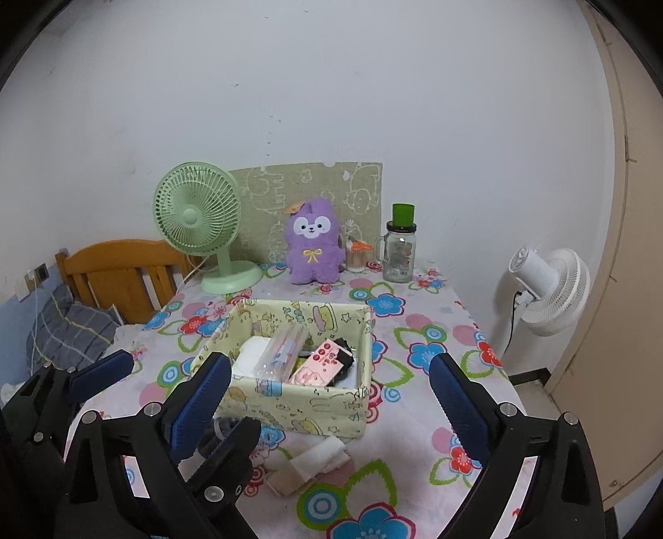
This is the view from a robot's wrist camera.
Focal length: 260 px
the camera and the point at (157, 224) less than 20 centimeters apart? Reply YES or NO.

NO

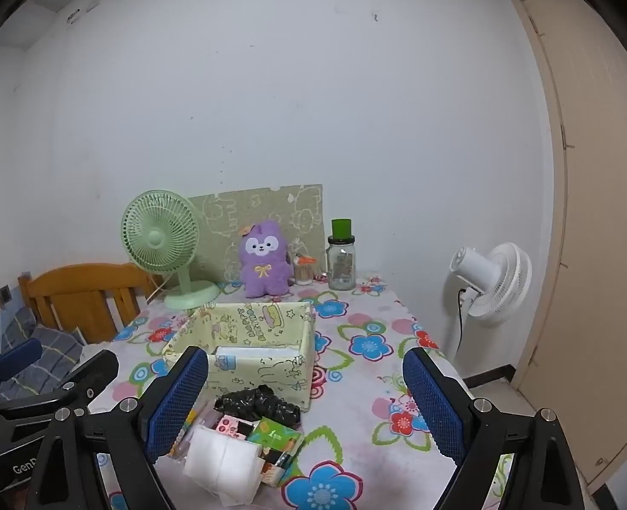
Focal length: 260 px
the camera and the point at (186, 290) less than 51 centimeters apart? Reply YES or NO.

NO

